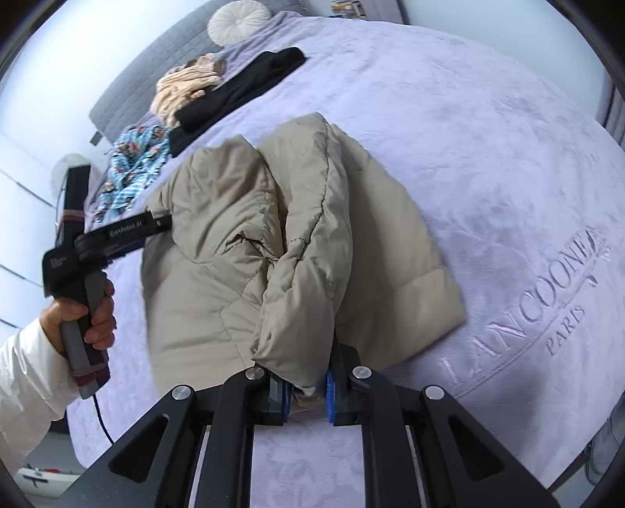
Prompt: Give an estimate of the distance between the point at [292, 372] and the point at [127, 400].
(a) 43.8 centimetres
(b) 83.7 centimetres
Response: a

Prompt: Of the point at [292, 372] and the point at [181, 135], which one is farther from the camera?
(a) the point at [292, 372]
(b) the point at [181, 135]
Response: b

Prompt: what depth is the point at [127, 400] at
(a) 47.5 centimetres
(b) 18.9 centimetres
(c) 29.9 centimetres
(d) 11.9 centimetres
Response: c

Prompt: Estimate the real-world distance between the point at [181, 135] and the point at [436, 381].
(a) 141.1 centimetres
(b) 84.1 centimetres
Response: b

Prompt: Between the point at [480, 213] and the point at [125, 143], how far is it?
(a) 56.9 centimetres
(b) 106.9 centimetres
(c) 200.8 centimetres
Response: b

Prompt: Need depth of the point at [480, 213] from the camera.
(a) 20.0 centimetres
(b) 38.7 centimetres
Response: a

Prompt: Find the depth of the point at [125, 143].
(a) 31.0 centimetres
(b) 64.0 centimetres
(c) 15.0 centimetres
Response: b

